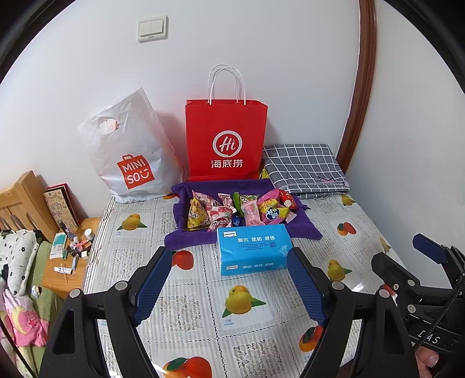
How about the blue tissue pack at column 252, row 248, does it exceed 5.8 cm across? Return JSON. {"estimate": true}
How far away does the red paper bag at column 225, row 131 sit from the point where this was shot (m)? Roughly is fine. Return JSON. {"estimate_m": 0.46}
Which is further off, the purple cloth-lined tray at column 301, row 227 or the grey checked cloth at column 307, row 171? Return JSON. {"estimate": "grey checked cloth"}
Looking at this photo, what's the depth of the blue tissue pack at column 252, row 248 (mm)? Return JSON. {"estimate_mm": 335}
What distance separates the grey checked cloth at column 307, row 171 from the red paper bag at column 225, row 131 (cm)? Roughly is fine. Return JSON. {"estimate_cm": 34}
